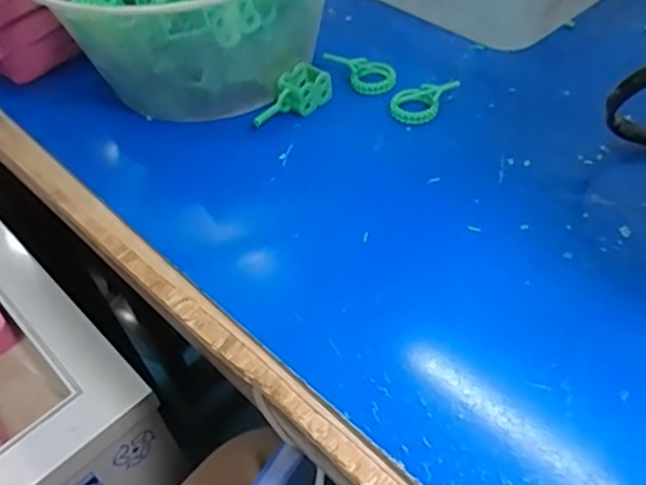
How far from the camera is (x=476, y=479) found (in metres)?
0.190

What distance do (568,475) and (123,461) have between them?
320 mm

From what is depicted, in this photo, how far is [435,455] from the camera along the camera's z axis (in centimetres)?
19.5

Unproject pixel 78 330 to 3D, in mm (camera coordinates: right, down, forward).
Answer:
(-167, 60, 419)

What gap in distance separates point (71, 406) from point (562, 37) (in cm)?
37.3

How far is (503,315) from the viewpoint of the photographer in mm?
229

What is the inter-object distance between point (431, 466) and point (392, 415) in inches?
0.83

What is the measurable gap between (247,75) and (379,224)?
4.11 inches

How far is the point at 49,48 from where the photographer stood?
35.8cm

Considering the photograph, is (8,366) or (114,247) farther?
(8,366)

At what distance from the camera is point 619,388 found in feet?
0.678

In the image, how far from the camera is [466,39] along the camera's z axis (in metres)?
0.355

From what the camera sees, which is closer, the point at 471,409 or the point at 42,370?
the point at 471,409

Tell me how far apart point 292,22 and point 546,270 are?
164 millimetres

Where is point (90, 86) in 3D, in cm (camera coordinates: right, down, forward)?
(-13.5, -9.1, 35.6)

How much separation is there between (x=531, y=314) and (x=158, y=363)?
89.8 centimetres

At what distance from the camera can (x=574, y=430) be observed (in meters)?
0.199

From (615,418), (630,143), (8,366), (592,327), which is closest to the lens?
(615,418)

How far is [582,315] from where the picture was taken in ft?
0.744

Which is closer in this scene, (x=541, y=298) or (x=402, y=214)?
(x=541, y=298)

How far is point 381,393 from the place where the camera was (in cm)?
21.2

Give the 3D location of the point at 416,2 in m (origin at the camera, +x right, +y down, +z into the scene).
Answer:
(0.055, -0.141, 0.360)

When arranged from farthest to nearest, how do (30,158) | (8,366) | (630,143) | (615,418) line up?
(8,366), (30,158), (630,143), (615,418)
